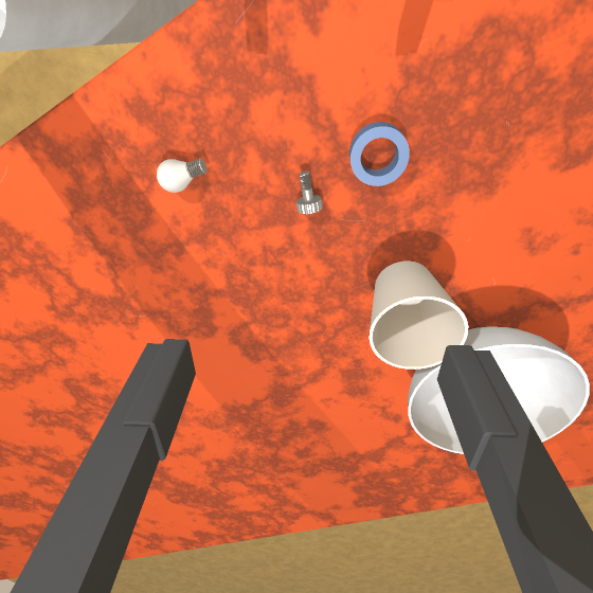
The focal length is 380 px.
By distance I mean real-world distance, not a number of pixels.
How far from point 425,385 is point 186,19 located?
44.6cm

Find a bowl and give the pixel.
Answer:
(527, 375)

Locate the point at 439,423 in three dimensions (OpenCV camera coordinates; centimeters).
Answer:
(18.1, 15.9, 47.7)

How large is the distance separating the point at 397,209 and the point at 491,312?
17.2 cm

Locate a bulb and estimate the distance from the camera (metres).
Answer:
(179,174), 0.336 metres

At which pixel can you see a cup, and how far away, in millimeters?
(413, 321), 411 millimeters

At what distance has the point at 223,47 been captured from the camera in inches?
11.81

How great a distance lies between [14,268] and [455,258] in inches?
19.52

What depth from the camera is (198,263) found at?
0.42 m

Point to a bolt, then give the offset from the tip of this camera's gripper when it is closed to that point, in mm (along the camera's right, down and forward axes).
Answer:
(308, 198), offset (4, -113, 215)

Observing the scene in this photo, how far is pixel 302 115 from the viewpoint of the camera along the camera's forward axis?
32.5 centimetres

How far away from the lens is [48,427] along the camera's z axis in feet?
2.04

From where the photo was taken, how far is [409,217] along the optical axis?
0.37m

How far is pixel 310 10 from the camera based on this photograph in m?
0.28

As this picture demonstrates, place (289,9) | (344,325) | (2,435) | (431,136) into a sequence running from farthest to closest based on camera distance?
(2,435) > (344,325) > (431,136) > (289,9)

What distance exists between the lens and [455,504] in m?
0.67

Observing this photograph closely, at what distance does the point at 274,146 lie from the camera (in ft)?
1.12

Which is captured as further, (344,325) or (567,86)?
(344,325)

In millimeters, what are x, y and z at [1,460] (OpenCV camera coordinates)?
(-541, 300, 694)

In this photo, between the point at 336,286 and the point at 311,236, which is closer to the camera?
the point at 311,236

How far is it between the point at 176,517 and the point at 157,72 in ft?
2.62
